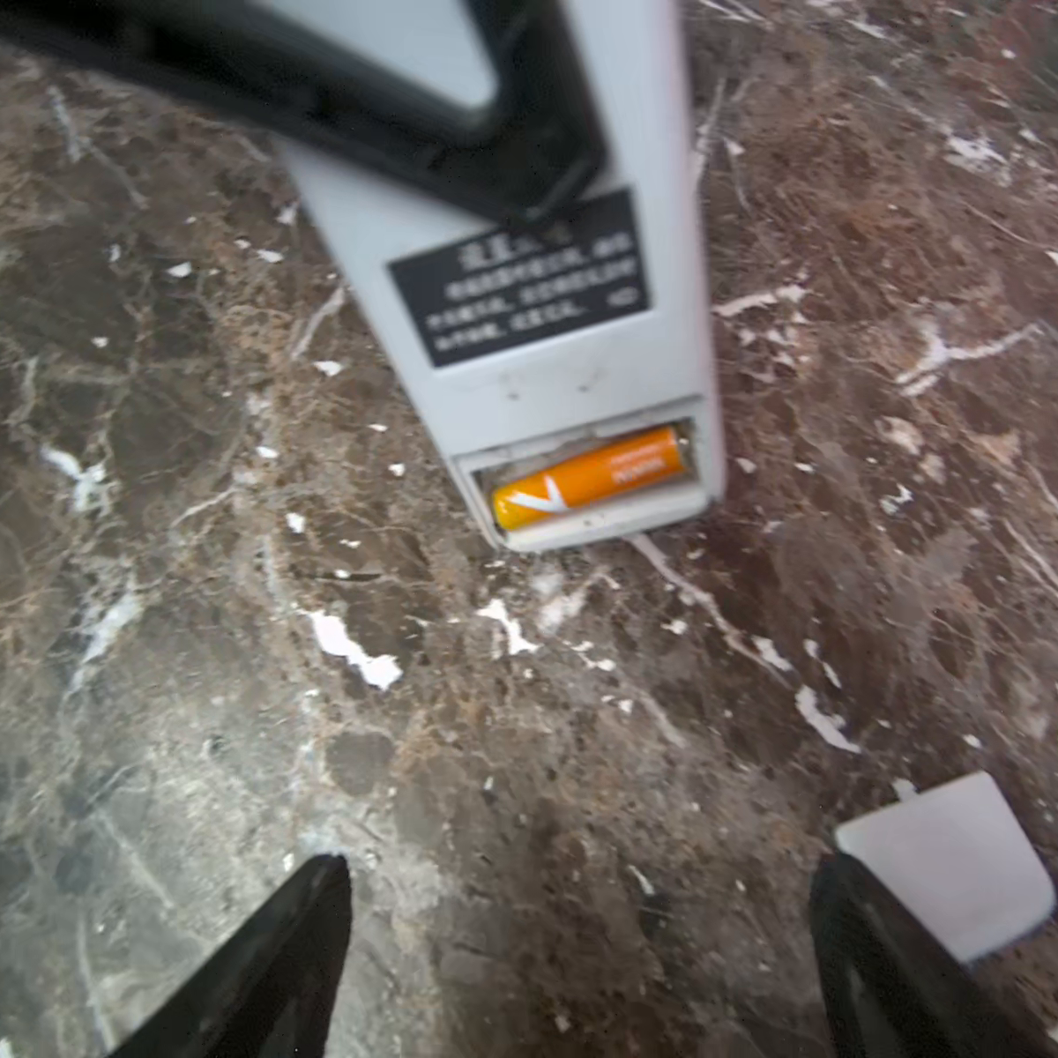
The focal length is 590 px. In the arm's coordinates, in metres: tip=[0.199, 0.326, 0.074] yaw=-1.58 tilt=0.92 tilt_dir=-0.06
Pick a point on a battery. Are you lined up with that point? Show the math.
Battery: at (638, 460)
Where the gripper would land if it went straight down: (554, 878)
Offset right in the image ≈ 0.013 m
Offset up in the image ≈ 0.069 m
Image right, in the arm's axes = (cos(yaw), sin(yaw)) = (cos(-1.58), sin(-1.58)) = (-0.009, -1.000)
Image up, in the arm's axes = (-sin(yaw), cos(yaw)) = (1.000, -0.009)
Move = offset right · image right + offset up · image up = 0.013 · (-0.009, -1.000) + 0.069 · (1.000, -0.009) = (0.069, -0.014) m
Target = tip + move = (0.199, 0.326) + (0.069, -0.014) = (0.268, 0.312) m
Distance to move = √(0.069² + (-0.014)²) = 0.070 m
Lined up (within 0.02 m)? 0.070 ≥ 0.02, so no
